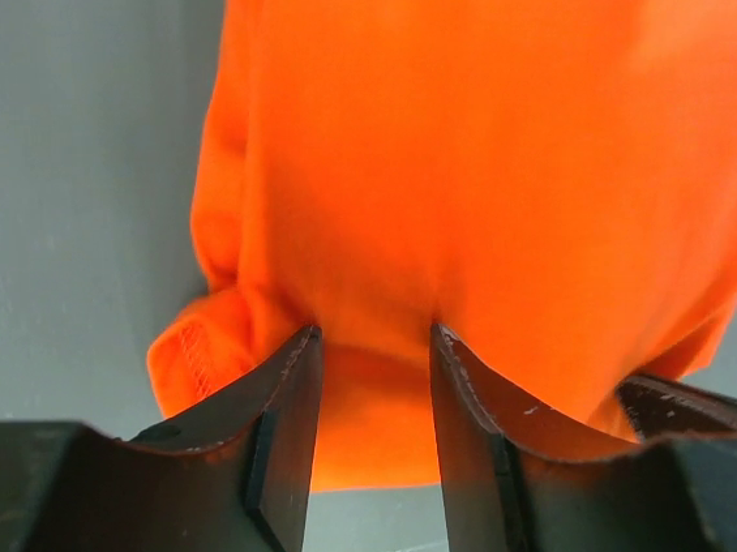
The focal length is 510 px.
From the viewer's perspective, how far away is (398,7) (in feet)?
0.44

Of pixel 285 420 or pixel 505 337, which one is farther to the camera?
pixel 505 337

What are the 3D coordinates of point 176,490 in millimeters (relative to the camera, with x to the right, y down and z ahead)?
(-19, 21, 50)

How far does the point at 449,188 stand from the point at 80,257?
112 millimetres

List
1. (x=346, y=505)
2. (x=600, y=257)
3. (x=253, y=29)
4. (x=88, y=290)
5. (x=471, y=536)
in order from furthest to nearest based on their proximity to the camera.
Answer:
(x=346, y=505) → (x=600, y=257) → (x=88, y=290) → (x=253, y=29) → (x=471, y=536)

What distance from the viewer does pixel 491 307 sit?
172mm

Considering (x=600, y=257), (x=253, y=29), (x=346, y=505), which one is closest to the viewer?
(x=253, y=29)

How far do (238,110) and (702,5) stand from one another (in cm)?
14.4

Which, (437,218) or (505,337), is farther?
(505,337)

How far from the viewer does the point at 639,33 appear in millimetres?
153

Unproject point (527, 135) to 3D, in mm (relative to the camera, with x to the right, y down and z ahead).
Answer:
(49, -43, 156)

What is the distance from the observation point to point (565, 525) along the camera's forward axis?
0.05 m

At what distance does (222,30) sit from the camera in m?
0.14

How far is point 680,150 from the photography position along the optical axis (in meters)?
0.17

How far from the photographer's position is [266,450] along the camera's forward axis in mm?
77

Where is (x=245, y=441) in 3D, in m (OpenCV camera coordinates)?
(-0.017, 0.023, 0.072)

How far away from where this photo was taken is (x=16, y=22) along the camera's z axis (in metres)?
0.13

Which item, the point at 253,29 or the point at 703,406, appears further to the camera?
the point at 703,406

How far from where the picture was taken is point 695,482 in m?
0.03

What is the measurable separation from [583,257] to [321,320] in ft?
0.30

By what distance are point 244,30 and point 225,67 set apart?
0.01m

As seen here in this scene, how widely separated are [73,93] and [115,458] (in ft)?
0.43

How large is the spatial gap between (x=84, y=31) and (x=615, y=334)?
0.20 m
